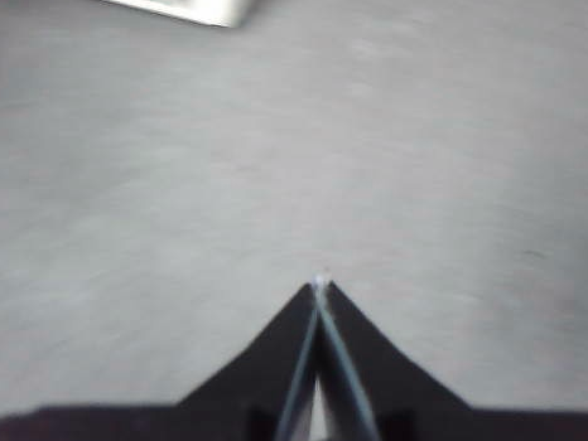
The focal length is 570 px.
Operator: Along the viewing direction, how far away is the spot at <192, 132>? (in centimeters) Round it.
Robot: Approximately 51 cm.
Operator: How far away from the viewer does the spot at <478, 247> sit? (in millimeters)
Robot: Approximately 459 mm.
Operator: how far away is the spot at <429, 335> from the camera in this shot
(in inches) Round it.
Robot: Approximately 17 in.
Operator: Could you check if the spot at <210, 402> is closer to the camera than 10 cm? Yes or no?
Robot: Yes.
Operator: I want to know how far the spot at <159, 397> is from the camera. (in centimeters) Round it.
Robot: Approximately 43 cm.
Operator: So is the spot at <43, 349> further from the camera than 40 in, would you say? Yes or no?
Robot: No.
